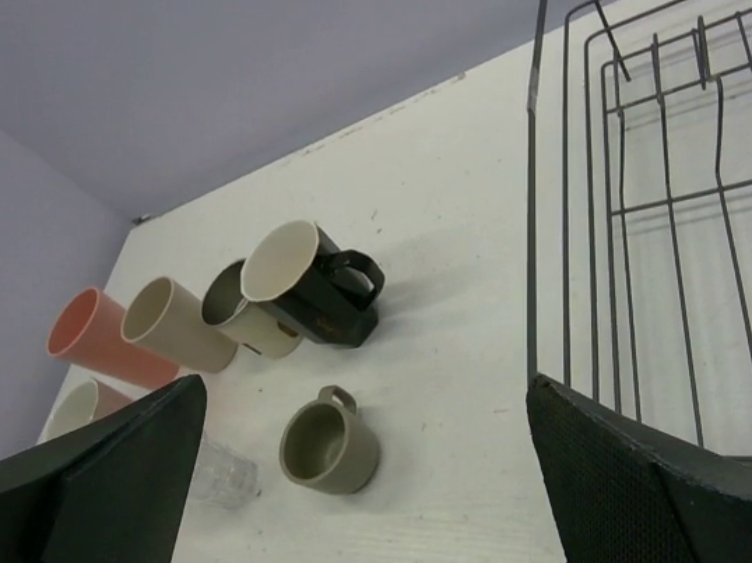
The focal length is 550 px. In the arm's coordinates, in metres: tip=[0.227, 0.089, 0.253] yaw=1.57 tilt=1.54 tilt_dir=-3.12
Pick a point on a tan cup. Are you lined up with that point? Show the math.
Tan cup: pixel (176, 324)
Spot straight below the gripper: (609, 561)
Error right in the picture ≈ -0.328 m
Error up in the picture ≈ 0.245 m
Picture right, in the arm's axes = (cos(yaw), sin(yaw)) = (cos(1.57), sin(1.57)) = (0.001, 1.000)
Picture up, in the arm's axes = (-sin(yaw), cos(yaw)) = (-1.000, 0.001)
Move = error right × picture right + error up × picture up = -0.328 × (0.001, 1.000) + 0.245 × (-1.000, 0.001) = (-0.245, -0.328) m
Goal = tip + move = (0.227, 0.089) + (-0.245, -0.328) = (-0.018, -0.239) m
Distance to move = √((-0.245)² + (-0.328)²) = 0.409 m
Lined up (within 0.02 m)? 0.409 ≥ 0.02, so no
